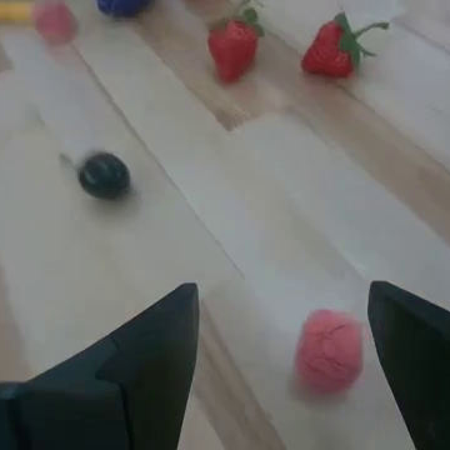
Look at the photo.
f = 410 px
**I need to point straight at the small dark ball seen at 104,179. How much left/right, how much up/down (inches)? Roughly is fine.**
3 inches to the left; 0 inches up

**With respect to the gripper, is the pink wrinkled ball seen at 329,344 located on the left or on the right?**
right

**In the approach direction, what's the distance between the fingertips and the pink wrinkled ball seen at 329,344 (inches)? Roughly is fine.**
1 inch

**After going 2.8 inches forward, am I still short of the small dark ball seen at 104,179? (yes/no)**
yes

